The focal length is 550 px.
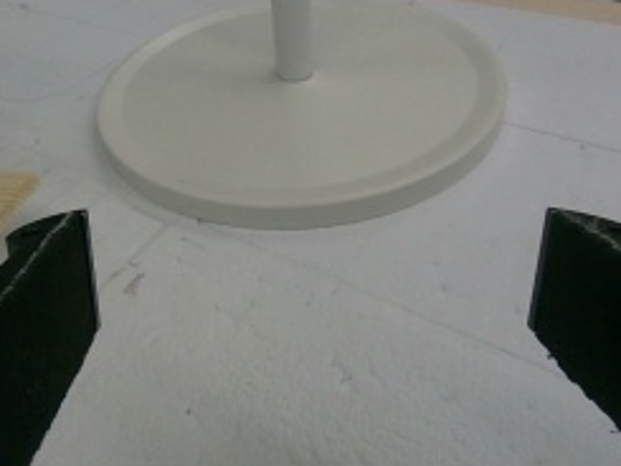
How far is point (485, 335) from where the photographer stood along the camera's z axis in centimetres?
18.0

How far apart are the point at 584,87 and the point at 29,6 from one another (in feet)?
1.29

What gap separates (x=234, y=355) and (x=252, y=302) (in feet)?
0.07

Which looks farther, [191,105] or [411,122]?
[191,105]

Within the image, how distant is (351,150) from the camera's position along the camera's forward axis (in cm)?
23.4

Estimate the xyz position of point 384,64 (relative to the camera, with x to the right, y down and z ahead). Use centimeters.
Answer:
(3.7, -8.7, 28.7)

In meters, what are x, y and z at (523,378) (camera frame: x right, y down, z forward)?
(0.062, 0.043, 0.169)

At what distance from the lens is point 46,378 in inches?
3.10

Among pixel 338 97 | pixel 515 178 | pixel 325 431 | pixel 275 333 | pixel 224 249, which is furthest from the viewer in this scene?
pixel 338 97

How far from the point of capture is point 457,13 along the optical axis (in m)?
0.35

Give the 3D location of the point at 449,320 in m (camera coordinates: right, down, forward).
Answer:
(0.044, 0.028, 0.185)

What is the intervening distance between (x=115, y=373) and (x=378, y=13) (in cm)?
25.7

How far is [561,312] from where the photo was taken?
99mm

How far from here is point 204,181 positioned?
22.4 cm

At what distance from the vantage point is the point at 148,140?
247mm

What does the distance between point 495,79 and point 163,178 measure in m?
0.16

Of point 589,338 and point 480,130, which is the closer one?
point 589,338

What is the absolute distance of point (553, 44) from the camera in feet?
1.04

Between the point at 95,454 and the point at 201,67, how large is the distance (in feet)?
0.69

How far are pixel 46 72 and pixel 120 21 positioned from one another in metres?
0.08

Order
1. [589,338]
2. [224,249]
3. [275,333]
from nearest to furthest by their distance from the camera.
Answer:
[589,338] < [275,333] < [224,249]

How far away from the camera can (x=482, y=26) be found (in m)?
0.34

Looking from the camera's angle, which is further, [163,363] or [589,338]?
[163,363]
